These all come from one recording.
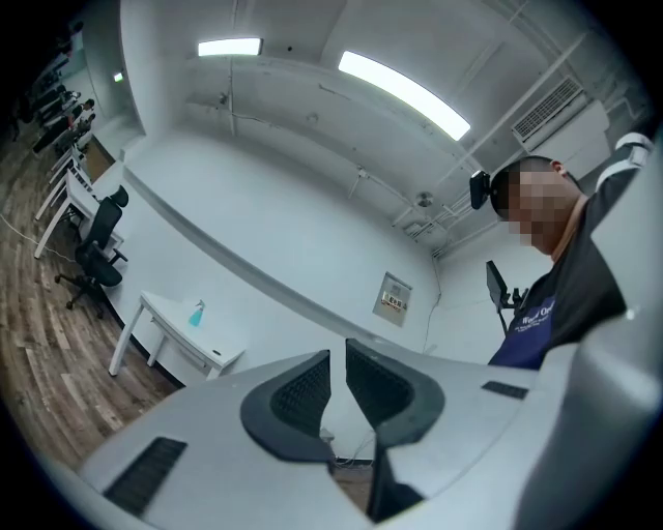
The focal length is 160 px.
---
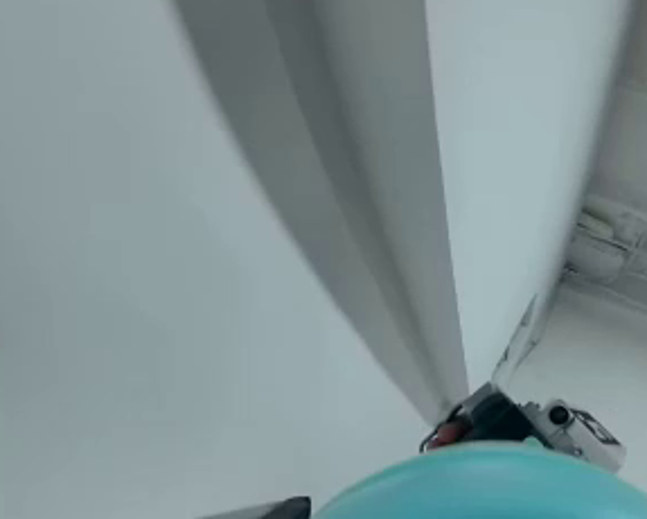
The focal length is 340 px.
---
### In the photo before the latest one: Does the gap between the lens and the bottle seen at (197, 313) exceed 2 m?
No.

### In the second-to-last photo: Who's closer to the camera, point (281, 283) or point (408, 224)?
Point (281, 283).

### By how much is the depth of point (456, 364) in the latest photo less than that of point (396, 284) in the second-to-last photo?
0.9 m.

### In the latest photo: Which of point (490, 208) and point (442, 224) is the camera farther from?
Point (490, 208).

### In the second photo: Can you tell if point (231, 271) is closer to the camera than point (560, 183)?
Yes.

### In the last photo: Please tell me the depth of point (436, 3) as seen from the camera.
About 0.3 m.

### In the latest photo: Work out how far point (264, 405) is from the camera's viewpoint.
About 0.6 m.

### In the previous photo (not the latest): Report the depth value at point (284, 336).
About 1.4 m.

